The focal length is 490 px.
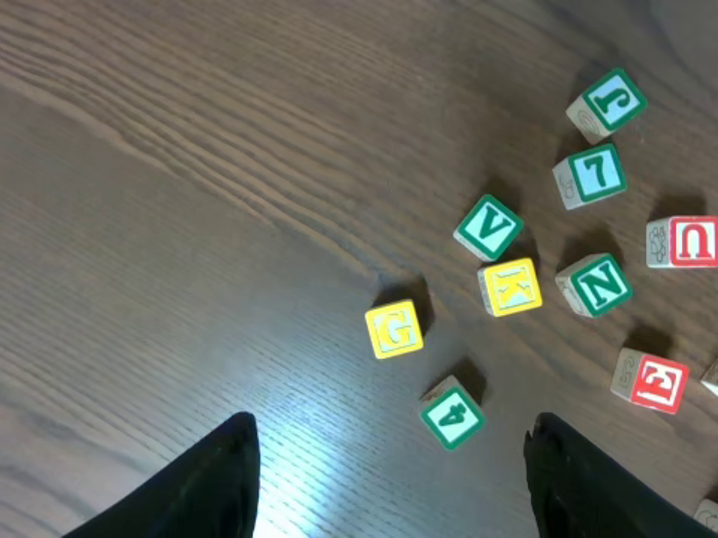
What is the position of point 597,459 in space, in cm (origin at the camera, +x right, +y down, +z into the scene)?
(3.6, 2.9, 7.1)

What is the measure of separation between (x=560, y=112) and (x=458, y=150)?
72 mm

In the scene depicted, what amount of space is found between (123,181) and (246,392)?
0.17m

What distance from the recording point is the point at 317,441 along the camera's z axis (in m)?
0.33

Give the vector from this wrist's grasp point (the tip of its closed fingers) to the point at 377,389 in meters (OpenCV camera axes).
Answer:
(0.008, 0.047, 0.230)

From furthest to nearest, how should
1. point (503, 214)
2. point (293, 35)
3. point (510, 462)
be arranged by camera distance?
point (293, 35) → point (510, 462) → point (503, 214)

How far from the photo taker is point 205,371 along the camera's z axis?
33.7 centimetres

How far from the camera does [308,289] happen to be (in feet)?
1.08

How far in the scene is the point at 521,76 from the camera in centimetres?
31.9

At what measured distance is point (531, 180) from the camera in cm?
31.7

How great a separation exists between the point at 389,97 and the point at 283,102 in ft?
0.24

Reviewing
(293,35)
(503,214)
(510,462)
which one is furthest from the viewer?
(293,35)

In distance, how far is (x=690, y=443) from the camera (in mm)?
303

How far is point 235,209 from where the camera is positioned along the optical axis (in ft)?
1.11

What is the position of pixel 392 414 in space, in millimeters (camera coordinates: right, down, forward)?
(23, 97, 323)

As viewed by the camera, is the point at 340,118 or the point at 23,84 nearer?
the point at 340,118

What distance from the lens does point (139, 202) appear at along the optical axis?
344 millimetres

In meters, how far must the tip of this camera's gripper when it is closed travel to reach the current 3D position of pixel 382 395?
0.23

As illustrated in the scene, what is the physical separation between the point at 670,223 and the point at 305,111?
0.24 meters

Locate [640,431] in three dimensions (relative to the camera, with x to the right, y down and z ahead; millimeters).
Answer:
(185, 107, 306)

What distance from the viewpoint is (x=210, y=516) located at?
7.5 cm

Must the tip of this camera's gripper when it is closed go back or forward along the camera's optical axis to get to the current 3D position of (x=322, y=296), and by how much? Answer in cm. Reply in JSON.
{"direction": "forward", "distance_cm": 23.5}

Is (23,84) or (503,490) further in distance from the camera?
(23,84)

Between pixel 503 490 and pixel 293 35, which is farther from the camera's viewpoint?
pixel 293 35

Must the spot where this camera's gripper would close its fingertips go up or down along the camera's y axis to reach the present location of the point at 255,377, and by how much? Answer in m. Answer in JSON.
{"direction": "down", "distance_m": 0.039}

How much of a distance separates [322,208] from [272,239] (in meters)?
0.04

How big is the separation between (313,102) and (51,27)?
0.20 metres
